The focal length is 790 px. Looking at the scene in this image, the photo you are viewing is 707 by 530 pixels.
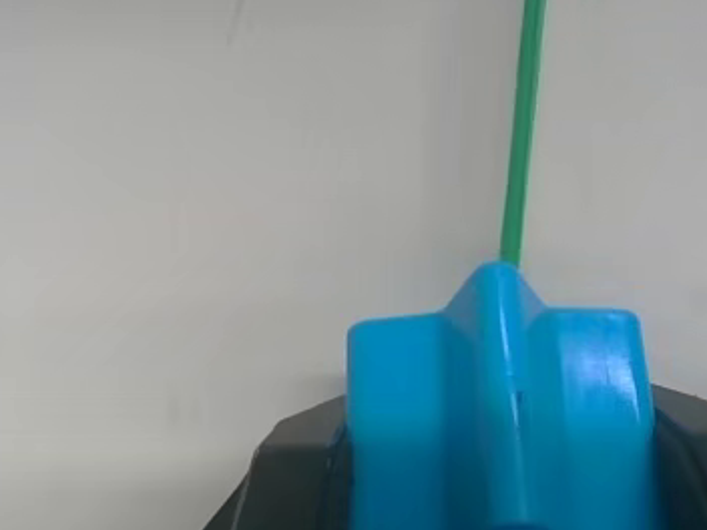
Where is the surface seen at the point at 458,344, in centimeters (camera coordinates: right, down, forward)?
(1.1, 0.8, 8.4)

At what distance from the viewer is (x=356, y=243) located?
4.50 inches

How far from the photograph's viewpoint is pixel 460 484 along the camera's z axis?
0.07 meters

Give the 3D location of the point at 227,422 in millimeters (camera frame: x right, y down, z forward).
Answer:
(-17, 21, 107)

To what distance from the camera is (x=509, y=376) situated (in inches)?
3.02

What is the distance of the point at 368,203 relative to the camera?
116 millimetres

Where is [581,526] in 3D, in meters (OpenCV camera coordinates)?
(0.022, 0.025, 0.071)

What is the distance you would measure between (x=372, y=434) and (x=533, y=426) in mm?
17

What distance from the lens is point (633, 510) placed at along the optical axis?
72mm

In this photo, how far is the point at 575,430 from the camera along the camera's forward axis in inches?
3.00

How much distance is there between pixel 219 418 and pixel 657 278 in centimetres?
6.2

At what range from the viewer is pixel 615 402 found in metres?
0.08

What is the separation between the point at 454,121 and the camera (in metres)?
0.12

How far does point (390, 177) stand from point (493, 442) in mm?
54

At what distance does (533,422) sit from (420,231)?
0.139ft

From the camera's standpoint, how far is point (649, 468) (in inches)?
2.94
